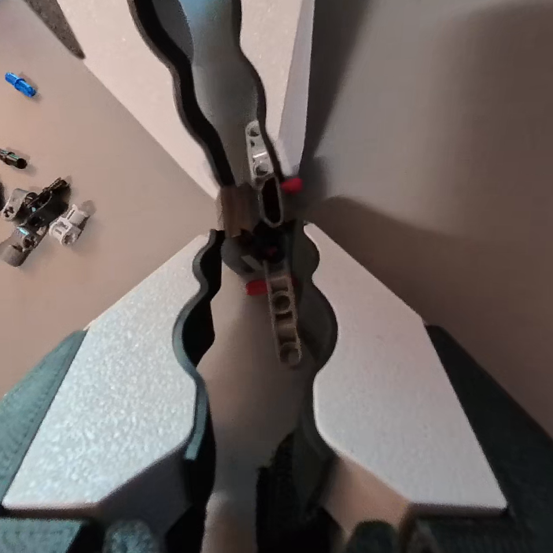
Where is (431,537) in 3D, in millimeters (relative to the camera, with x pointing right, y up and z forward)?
(19, -33, 59)

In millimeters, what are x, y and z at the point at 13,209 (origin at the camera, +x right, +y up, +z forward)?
(-107, 27, 185)

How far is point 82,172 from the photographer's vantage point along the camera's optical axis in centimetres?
19.0

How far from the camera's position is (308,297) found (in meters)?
0.11

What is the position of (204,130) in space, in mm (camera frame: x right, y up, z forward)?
(-23, 46, 146)

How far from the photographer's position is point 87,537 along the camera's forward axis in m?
0.06

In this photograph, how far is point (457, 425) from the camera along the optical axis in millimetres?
75

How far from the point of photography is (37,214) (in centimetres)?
17.9

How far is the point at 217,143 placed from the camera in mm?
149

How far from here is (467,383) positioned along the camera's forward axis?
0.08 meters

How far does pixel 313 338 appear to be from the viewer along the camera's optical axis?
10.5 centimetres

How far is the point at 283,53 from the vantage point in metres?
0.13
